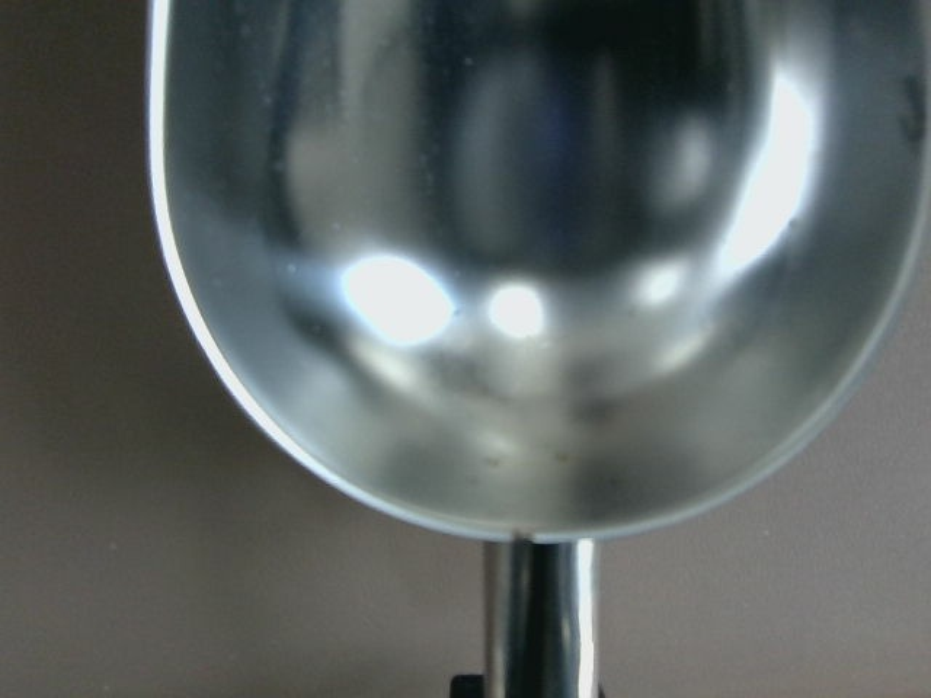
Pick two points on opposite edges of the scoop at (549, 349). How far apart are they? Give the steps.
Actual size ≈ 10.7 cm
Opposite edges: (204, 349), (876, 349)
Size in pixels = 876 - 204 = 672 px
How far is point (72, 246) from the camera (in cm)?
12.2
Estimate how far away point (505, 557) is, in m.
0.103
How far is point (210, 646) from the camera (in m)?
0.163
